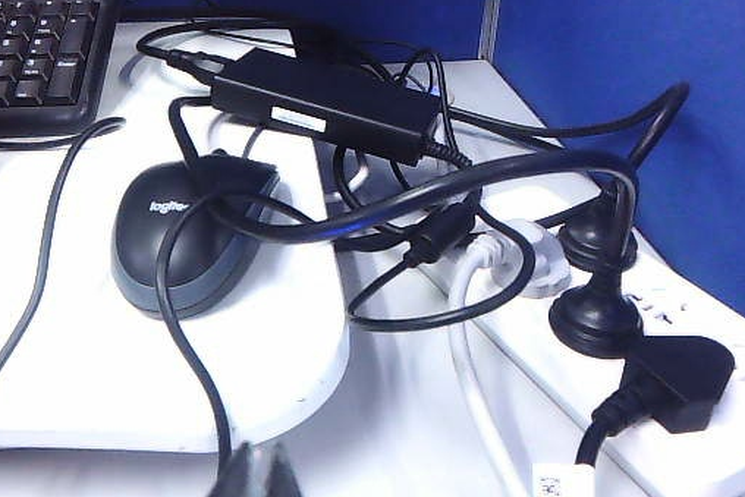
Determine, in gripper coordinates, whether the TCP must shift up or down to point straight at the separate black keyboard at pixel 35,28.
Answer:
down
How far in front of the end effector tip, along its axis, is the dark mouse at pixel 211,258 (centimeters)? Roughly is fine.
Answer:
14 cm
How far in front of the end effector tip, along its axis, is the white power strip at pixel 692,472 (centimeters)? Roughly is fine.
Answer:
9 cm
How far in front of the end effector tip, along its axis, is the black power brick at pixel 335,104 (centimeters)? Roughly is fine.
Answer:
29 cm
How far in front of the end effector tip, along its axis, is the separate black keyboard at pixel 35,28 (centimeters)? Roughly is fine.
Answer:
36 cm
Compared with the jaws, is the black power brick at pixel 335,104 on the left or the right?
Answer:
right
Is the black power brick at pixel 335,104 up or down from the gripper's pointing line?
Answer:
down
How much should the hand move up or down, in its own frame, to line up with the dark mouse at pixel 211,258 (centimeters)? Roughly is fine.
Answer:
7 cm down
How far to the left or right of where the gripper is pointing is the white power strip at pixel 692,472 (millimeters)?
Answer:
135 mm right
